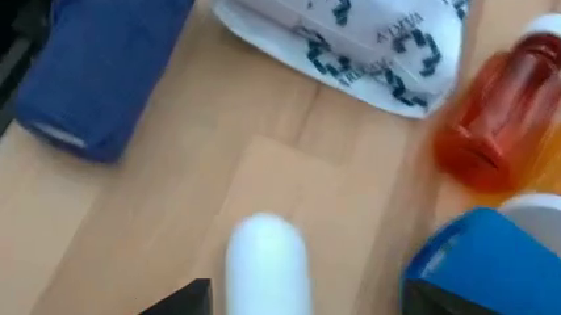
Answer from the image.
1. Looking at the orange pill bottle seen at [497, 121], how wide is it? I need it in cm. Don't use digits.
Four centimetres.
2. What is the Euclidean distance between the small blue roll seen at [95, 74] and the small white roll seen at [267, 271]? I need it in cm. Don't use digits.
Ten centimetres.
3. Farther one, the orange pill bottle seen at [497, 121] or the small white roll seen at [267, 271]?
The orange pill bottle.
